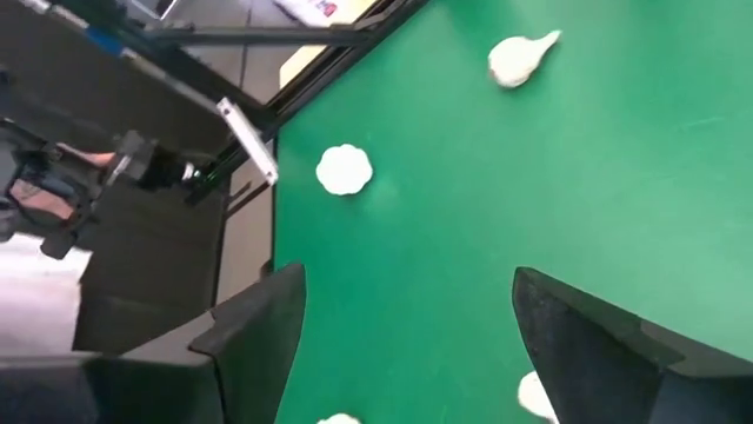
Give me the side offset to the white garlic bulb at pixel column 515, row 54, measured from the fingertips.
right: 0.115 meters
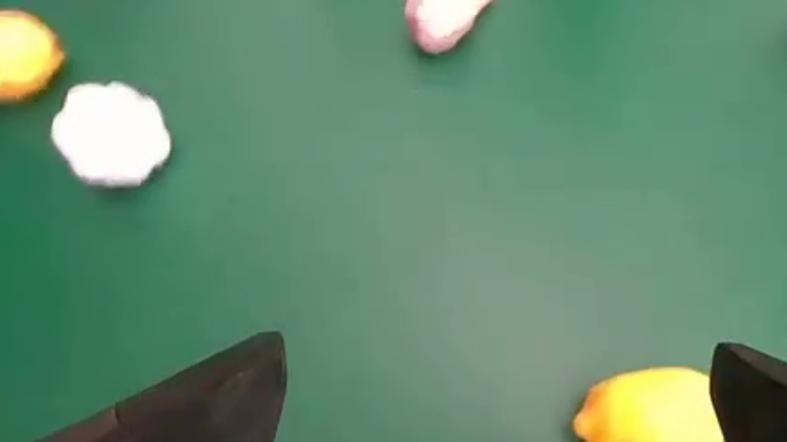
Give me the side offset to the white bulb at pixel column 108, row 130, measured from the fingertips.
left: 0.202 meters
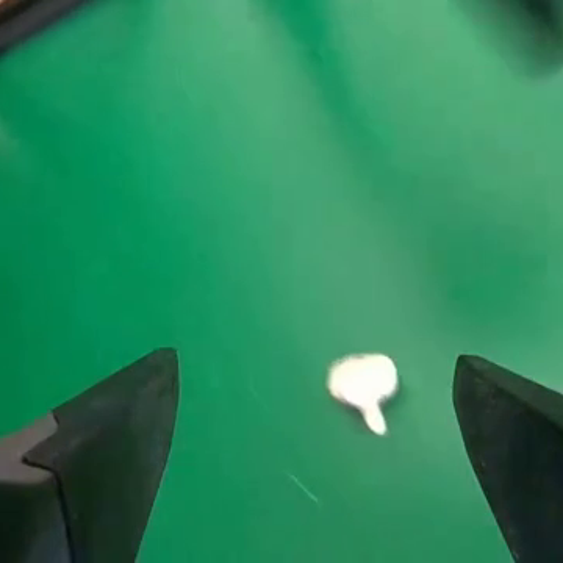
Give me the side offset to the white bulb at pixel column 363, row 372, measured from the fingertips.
right: 0.036 meters
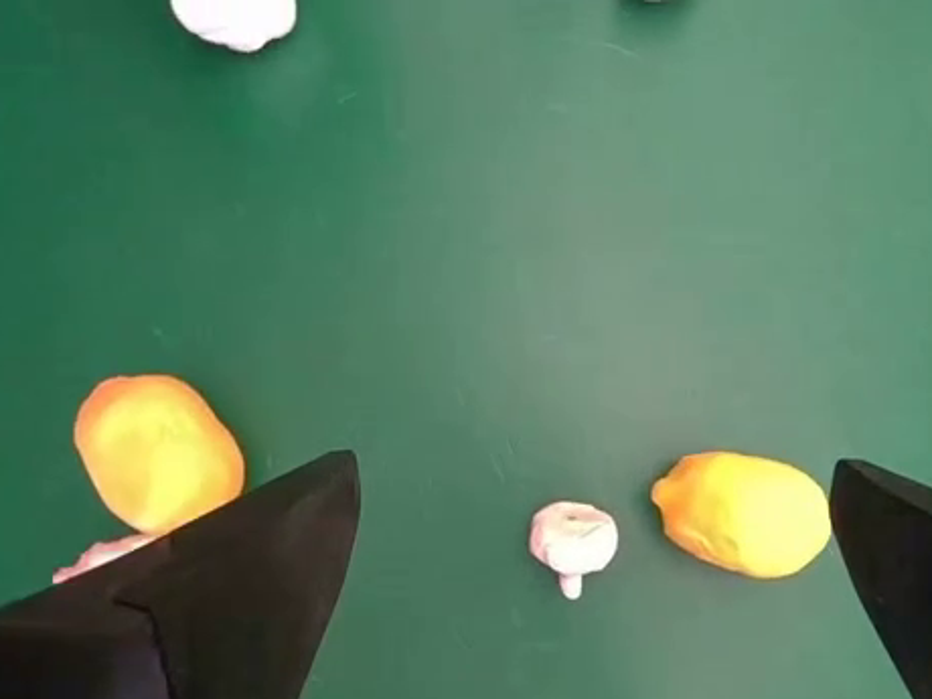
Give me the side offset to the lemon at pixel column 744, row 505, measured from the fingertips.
right: 0.067 meters
